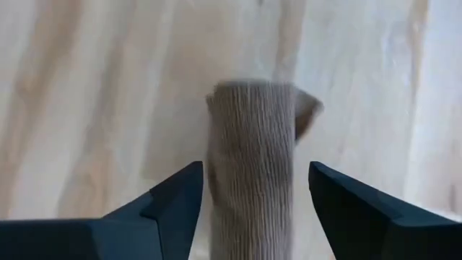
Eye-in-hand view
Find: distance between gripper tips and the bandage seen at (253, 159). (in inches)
Approximately 0.2 in.
